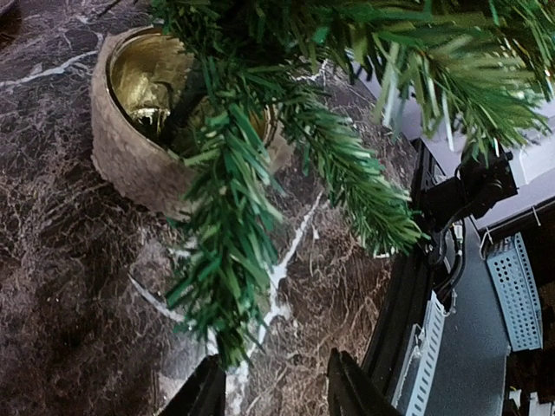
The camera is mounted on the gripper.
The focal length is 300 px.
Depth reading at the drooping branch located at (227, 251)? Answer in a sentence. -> From the viewpoint of this photo, the drooping branch located at (227, 251) is 3.1 inches away.
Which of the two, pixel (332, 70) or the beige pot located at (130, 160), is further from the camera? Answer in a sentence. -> Seen from the camera, of pixel (332, 70) and the beige pot located at (130, 160) the further one is pixel (332, 70).
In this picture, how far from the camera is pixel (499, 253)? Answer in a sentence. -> The camera sees pixel (499, 253) at a depth of 20.7 inches.
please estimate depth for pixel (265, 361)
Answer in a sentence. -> The image puts pixel (265, 361) at a depth of 6.8 inches.
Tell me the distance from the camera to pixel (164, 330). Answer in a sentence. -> The z-distance from the camera to pixel (164, 330) is 5.7 inches.
